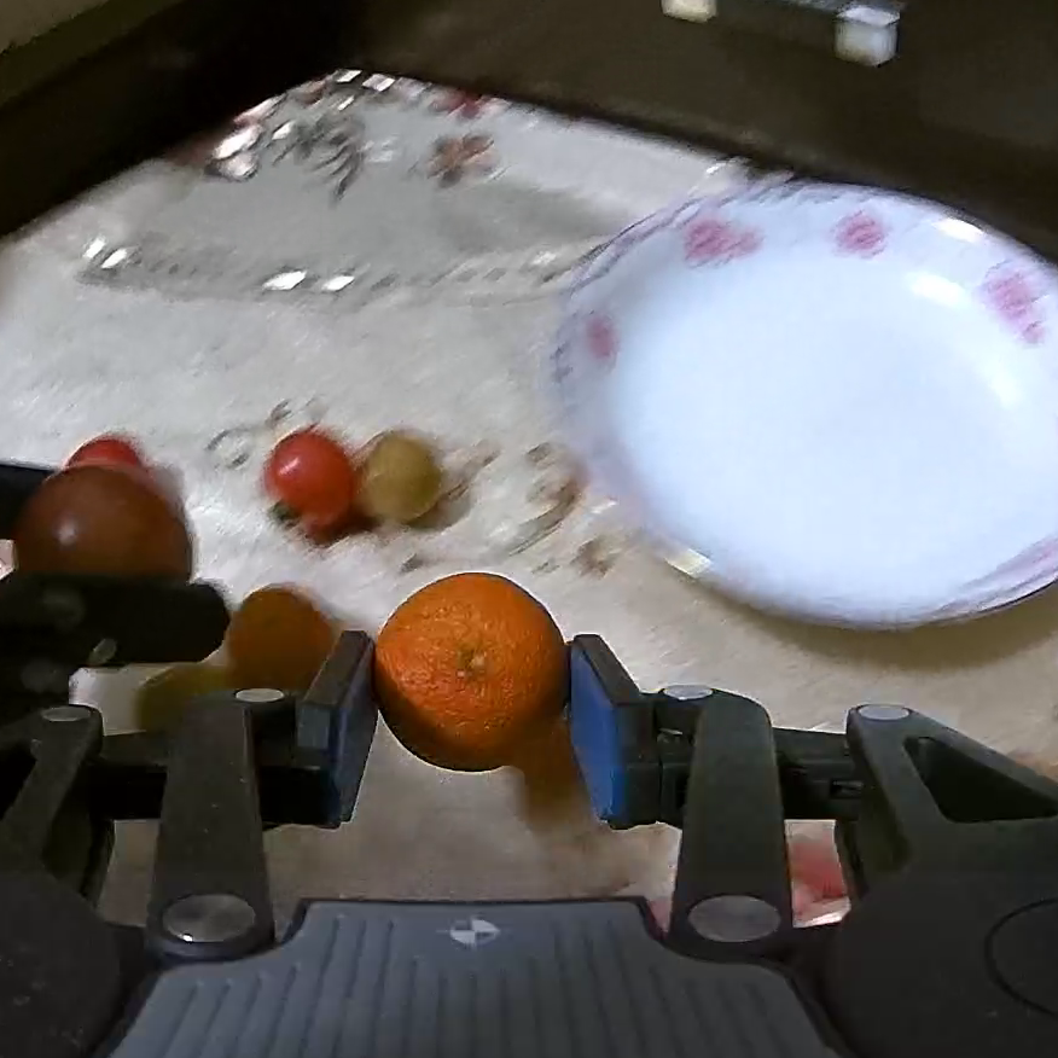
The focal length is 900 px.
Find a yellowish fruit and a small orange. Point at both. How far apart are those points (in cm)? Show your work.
Yellowish fruit: at (400, 478), depth ≈ 25.2 cm
Small orange: at (472, 672), depth ≈ 13.0 cm
Gap in the image plane ≈ 3.1 cm
Depth gap = 25.2 − 13.0 = 12.2 cm
Total distance = √(gap in the image plane² + depth gap²) = √(3.1² + 12.2²) = 12.6 cm
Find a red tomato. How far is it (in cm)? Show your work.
Position in the image: (309, 478)
Edge pixels: (278, 443), (349, 514)
Size in pixels = √((349 − 278)² + (514 − 443)²) = 100 px
Real size ≈ 2.9 cm
Distance = focal length × real size / size in pixels = 900 × 2.9 / 100 = 26.1 cm
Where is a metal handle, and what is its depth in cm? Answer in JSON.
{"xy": [780, 7], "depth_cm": 29.0}
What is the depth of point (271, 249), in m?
0.361
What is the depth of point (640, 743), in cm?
9.7
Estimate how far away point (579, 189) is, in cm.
36.4
